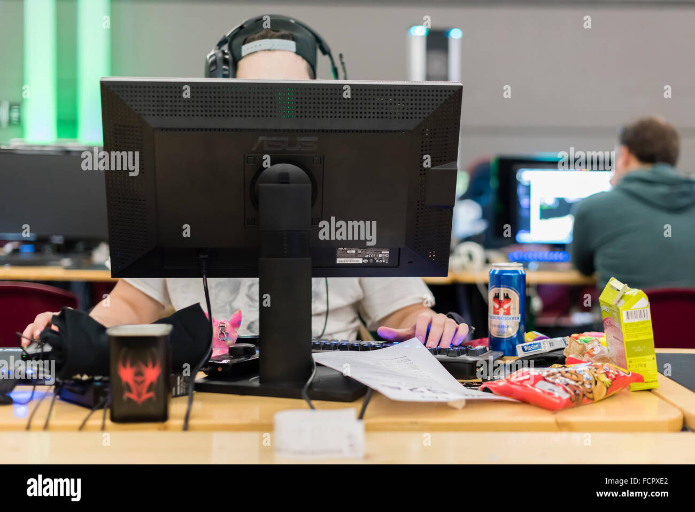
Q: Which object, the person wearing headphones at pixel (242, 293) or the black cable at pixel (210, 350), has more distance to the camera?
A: The person wearing headphones
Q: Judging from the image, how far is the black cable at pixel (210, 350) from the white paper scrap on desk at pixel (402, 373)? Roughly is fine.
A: Approx. 0.3 meters
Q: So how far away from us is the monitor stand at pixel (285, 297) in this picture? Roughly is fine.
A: Approx. 1.3 meters
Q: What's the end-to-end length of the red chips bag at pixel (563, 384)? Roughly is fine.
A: Approx. 0.2 meters
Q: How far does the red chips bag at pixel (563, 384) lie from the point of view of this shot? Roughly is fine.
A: Approx. 1.3 meters
